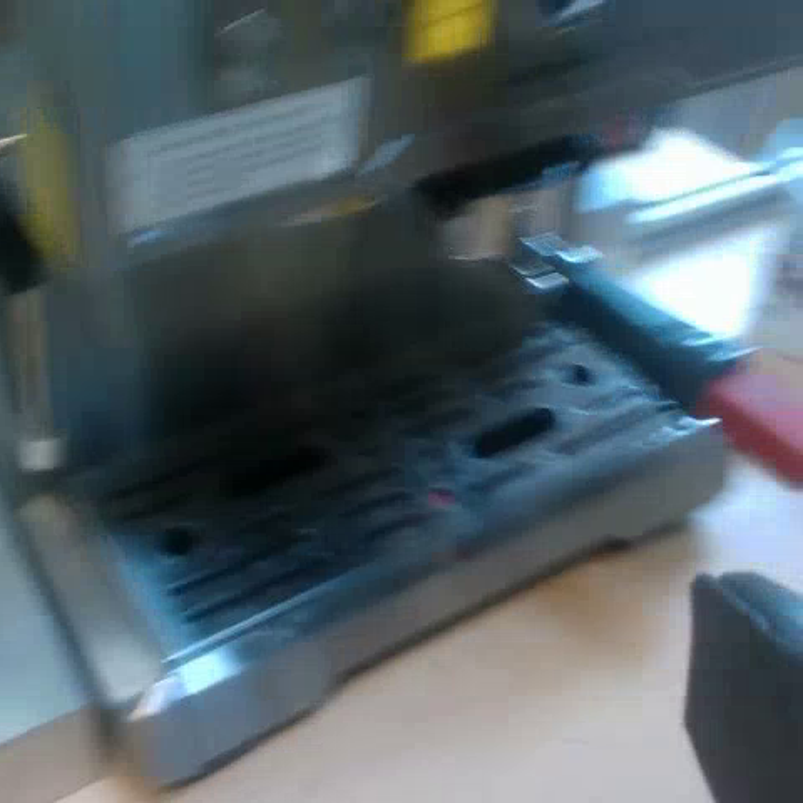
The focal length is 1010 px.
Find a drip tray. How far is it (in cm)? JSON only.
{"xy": [265, 561], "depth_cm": 41.5}
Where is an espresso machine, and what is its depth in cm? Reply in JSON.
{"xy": [291, 410], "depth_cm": 48.5}
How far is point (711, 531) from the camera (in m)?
0.505
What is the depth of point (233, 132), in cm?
26.3
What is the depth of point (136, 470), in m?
0.454
